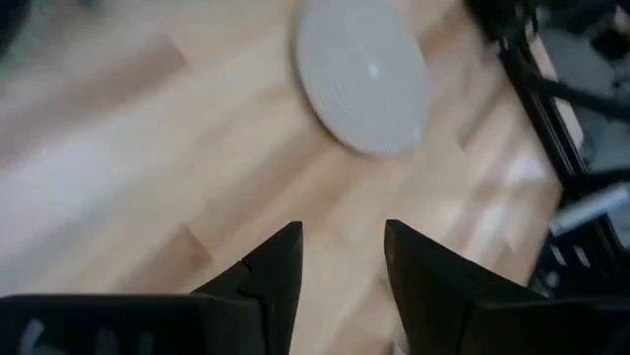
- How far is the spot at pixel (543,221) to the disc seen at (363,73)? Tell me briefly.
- Just about 17.3 inches.
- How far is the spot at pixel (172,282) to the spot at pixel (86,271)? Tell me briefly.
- Just about 2.2 inches.
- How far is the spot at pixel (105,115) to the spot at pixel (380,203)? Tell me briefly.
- Just about 10.5 inches.
